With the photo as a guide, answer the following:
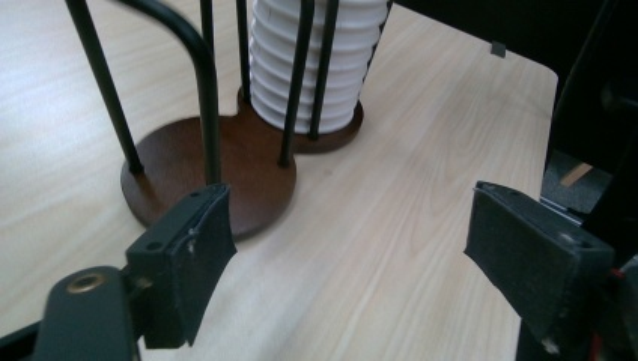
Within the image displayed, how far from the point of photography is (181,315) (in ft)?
0.22

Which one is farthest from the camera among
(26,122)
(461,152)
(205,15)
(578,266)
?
(461,152)

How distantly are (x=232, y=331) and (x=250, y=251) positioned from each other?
44mm

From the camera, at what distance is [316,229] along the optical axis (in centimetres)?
20.6

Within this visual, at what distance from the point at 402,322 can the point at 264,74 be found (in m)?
0.18

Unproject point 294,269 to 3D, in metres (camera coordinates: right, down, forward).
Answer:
(-0.013, 0.051, 0.185)

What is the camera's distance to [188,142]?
0.22 meters

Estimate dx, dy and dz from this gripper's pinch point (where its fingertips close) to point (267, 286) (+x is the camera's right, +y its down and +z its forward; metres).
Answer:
(-0.038, 0.051, 0.063)

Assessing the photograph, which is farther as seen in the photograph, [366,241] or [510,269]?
[366,241]

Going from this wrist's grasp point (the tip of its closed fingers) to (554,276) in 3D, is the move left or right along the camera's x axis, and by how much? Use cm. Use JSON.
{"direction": "right", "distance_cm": 3.4}

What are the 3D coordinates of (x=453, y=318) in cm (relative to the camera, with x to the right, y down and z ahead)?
(7.7, 7.9, 18.4)

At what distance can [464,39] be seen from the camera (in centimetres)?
47.5

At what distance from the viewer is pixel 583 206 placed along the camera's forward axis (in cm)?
132.1

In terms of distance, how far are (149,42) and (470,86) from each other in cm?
34.9

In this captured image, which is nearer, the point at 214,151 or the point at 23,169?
the point at 214,151

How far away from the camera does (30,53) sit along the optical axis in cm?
26.5

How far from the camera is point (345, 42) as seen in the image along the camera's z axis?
19.7 centimetres

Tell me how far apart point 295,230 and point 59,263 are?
0.406ft

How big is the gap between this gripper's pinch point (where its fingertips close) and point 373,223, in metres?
0.11

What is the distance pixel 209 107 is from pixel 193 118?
13.3 cm

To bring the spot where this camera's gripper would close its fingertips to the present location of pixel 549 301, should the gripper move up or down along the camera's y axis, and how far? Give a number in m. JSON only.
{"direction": "down", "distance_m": 0.017}

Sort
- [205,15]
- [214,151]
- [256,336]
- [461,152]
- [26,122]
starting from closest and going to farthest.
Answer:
[214,151] < [256,336] < [205,15] < [26,122] < [461,152]

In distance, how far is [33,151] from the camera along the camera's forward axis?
204 mm

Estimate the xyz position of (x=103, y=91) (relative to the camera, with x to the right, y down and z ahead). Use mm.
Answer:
(-100, -41, 151)

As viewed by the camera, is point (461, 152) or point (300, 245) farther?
point (461, 152)

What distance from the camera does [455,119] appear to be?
32.5 centimetres
